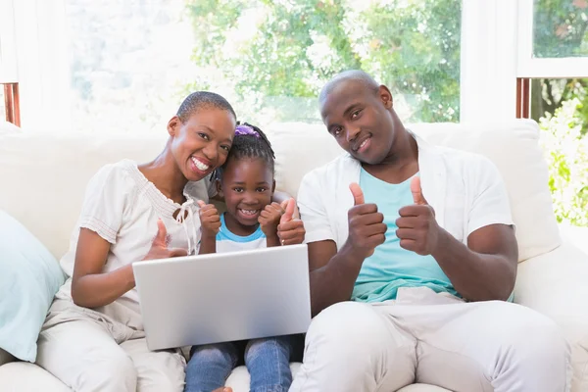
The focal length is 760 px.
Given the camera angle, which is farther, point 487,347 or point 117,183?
point 117,183

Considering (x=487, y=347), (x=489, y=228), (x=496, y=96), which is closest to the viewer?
(x=487, y=347)

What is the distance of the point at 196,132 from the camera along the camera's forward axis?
1.85 meters

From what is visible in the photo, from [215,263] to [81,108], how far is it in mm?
1577

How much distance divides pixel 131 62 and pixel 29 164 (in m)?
0.90

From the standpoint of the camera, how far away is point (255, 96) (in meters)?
2.82

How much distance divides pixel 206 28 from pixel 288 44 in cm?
31

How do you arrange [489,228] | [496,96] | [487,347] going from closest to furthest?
1. [487,347]
2. [489,228]
3. [496,96]

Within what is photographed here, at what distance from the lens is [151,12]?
2.78 meters

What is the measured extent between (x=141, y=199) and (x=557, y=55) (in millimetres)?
1629

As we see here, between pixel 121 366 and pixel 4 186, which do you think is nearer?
pixel 121 366

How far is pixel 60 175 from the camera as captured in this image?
201 centimetres

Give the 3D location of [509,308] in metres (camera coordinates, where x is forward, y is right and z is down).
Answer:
(1.54, 0.43, 0.23)

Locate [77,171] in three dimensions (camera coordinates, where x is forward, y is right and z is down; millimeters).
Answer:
(2025, -575, -64)

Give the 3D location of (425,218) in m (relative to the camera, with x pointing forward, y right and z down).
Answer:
(1.58, 0.27, 0.05)

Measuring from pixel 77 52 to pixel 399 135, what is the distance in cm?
142

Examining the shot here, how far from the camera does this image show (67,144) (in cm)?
205

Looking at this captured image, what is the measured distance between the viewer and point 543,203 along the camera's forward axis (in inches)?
79.6

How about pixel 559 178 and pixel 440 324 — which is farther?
pixel 559 178

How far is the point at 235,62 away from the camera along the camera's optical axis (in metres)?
2.80

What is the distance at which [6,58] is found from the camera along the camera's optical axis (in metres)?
2.73

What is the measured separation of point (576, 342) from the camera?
59.7 inches

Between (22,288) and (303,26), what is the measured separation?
5.00ft
